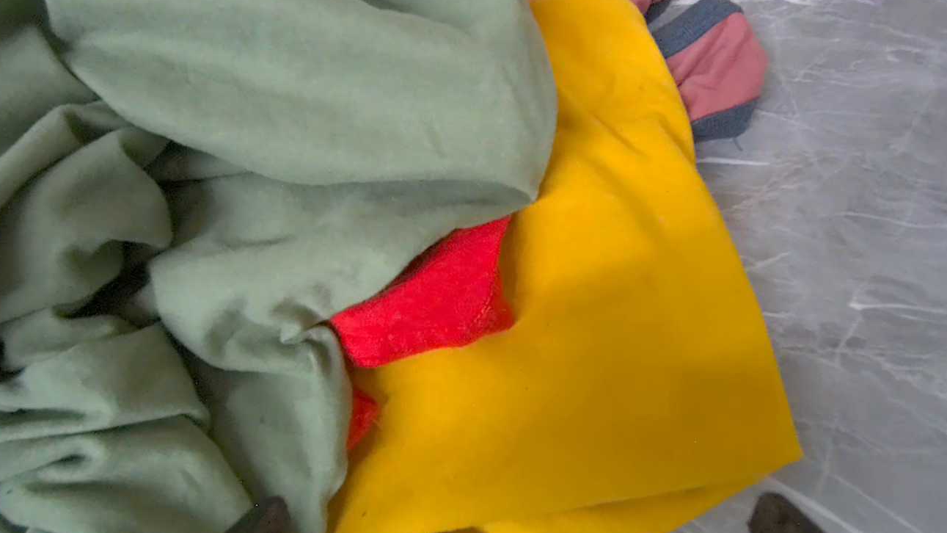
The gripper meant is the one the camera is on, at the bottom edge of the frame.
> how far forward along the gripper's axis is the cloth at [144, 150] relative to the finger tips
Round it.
9 cm.
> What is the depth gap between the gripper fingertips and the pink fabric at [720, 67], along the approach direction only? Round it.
17 cm.
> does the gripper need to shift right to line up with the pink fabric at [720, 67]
Yes.
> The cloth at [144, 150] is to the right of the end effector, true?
No.
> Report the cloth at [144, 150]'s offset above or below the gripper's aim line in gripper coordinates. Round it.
Up by 4 cm.
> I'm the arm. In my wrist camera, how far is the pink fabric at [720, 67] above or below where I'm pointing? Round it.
Up by 5 cm.
